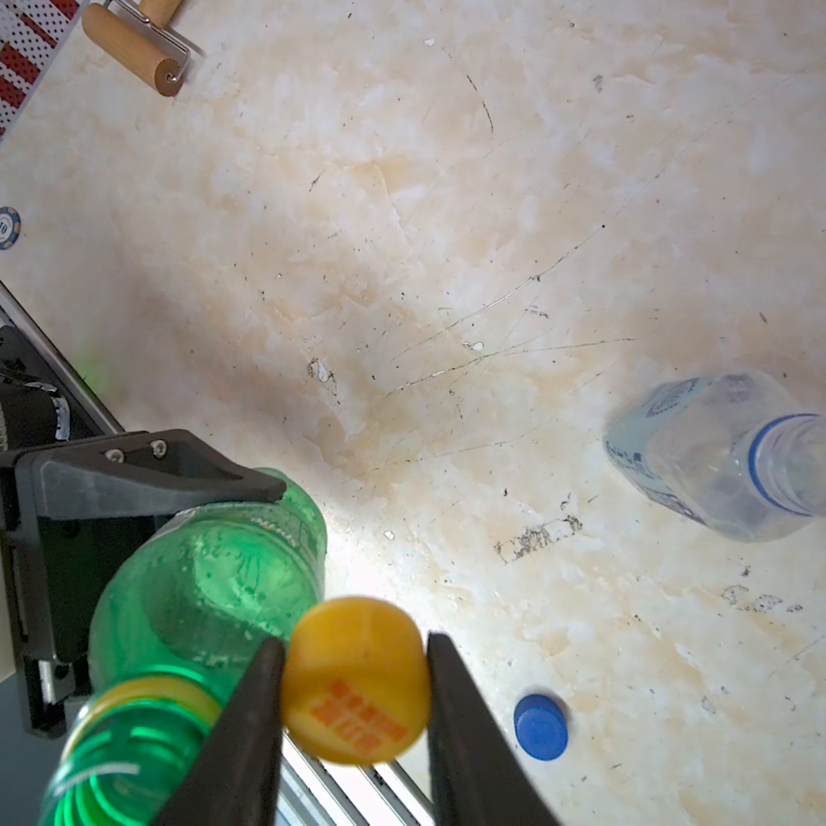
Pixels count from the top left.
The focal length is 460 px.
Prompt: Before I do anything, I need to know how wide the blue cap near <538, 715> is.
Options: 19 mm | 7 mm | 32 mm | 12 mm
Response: 32 mm

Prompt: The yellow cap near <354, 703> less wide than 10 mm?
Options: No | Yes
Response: No

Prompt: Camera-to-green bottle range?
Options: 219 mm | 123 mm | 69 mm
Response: 123 mm

